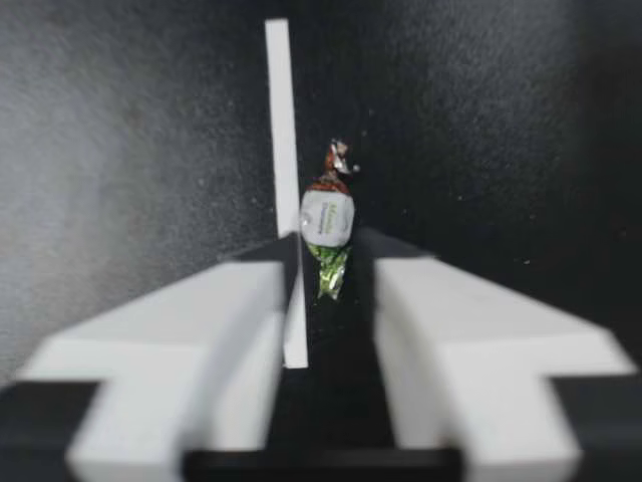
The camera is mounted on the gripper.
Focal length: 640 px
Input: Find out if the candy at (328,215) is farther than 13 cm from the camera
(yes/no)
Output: Yes.
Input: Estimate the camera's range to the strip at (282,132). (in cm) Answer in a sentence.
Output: From the lens, the strip at (282,132) is about 26.2 cm away.
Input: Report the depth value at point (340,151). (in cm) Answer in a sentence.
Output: Seen from the camera, point (340,151) lies at a depth of 25.6 cm.
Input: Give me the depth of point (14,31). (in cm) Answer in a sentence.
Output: Point (14,31) lies at roughly 27.1 cm from the camera.
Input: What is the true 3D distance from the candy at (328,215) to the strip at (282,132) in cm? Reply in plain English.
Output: Straight-line distance, the candy at (328,215) to the strip at (282,132): 4.1 cm.
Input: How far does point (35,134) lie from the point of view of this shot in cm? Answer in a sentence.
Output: The distance between the camera and point (35,134) comes out to 26.4 cm.
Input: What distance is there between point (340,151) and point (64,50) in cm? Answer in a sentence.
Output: The real-world distance between point (340,151) and point (64,50) is approximately 12.5 cm.
